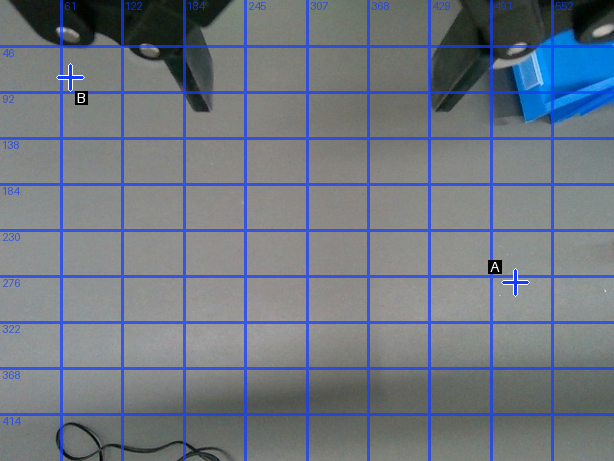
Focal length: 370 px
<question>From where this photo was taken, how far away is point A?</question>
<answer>0.616 m</answer>
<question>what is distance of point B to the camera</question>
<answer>0.656 m</answer>
